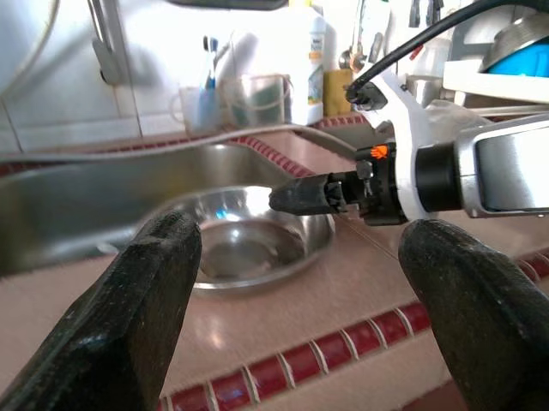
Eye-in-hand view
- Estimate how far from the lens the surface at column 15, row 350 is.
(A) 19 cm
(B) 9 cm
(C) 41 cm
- A
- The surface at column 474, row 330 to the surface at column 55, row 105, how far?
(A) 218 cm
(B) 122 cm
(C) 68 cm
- C
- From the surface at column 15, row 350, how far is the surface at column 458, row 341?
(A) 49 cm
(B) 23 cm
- B
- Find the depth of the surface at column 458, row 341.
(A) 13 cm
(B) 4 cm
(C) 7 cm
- C
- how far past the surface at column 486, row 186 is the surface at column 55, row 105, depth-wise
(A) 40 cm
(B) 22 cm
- A
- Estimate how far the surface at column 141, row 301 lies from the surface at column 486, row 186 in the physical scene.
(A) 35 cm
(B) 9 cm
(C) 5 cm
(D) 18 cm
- D
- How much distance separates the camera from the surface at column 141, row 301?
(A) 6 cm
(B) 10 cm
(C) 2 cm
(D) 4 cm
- A
